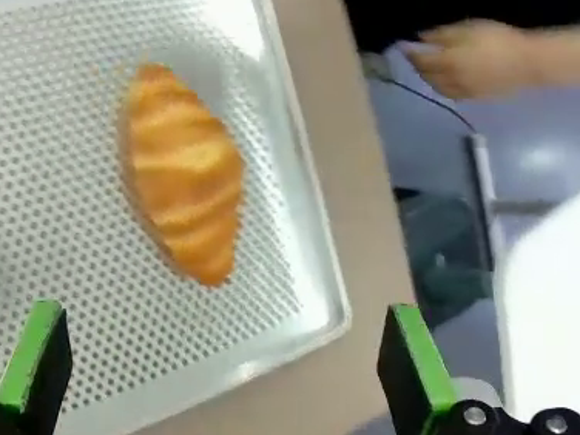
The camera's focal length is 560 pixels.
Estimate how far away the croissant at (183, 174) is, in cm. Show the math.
Real size ≈ 12.3 cm
Opposite edges: (181, 82), (187, 275)
Size in the image = √((187 - 181)² + (275 - 82)²) = 193 px
Distance = focal length · real size / size in the image = 560 · 12.3 / 193 = 35.7 cm
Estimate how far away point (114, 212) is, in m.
0.355
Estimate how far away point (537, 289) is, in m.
0.558
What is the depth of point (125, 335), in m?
0.351
